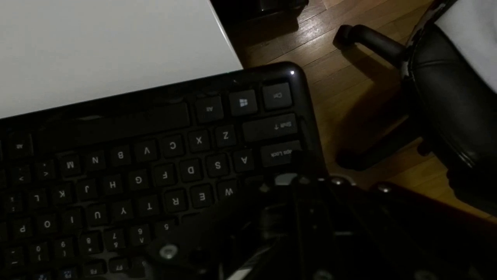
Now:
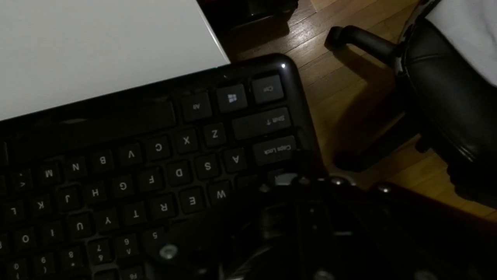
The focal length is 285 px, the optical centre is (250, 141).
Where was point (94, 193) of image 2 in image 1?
[112, 185]
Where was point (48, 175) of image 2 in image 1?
[69, 166]
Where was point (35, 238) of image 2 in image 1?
[56, 224]
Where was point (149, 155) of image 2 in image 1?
[164, 152]
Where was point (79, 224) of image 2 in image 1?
[97, 213]
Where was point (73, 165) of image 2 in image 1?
[93, 158]
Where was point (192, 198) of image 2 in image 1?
[202, 194]
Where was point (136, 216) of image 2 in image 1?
[149, 208]
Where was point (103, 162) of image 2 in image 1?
[121, 157]
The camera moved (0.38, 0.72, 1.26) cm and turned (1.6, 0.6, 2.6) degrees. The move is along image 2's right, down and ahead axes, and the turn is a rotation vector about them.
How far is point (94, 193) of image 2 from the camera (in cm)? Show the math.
Same point in image 1: (112, 185)
Lens distortion: small
With the camera's turn undone = (112, 185) rotated by (-1.6, -0.6, -2.6) degrees = (110, 200)
Shift in x = 110 − 94 = 16 px
Pixels from centre = 110 − 250 = -140 px
Depth = (focal length × move right − pixels from centre × move ahead) ÷ shift = (285 × 0.38 − (-140) × 1.26) ÷ 16 = (108.3 − (-176.4)) ÷ 16 = 284.7 ÷ 16 = 17.8 cm
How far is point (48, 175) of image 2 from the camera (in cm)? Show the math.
Same point in image 1: (69, 166)
Lens distortion: small
With the camera's turn undone = (69, 166) rotated by (-1.6, -0.6, -2.6) degrees = (66, 183)
Shift in x = 66 − 48 = 18 px
Pixels from centre = 66 − 250 = -184 px
Depth = (focal length × move right − pixels from centre × move ahead) ÷ shift = (285 × 0.38 − (-184) × 1.26) ÷ 18 = (108.3 − (-231.84)) ÷ 18 = 340.14 ÷ 18 = 18.9 cm
